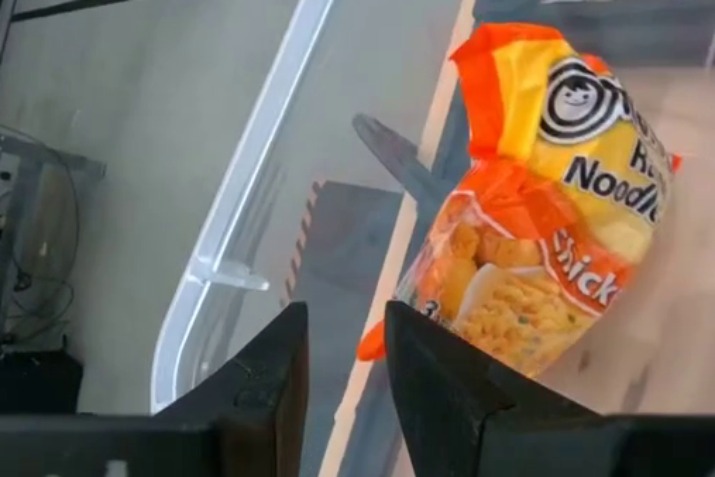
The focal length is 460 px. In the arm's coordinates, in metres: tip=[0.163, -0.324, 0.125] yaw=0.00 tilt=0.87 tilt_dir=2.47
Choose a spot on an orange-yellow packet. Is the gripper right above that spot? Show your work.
Orange-yellow packet: at (519, 273)
Spot straight below the gripper: (538, 312)
Error right in the image ~ 0.022 m, ignoring height (the point only appears left of the landing spot because of the viewpoint)
Error up in the image ~ 0.013 m
Image right, in the arm's axes = (cos(yaw), sin(yaw)) = (cos(0.00), sin(0.00)) = (1.000, 0.000)
Image up, in the arm's axes = (-sin(yaw), cos(yaw)) = (0.000, 1.000)
Move = error right * image right + error up * image up = 0.022 * (1.000, 0.000) + 0.013 * (0.000, 1.000) = (0.022, 0.013) m
Goal = tip + move = (0.163, -0.324) + (0.022, 0.013) = (0.185, -0.311) m
Length of the move = sqrt(0.022**2 + 0.013**2) = 0.026 m
Lined up (within 0.02 m)? 0.026 >= 0.02, so no
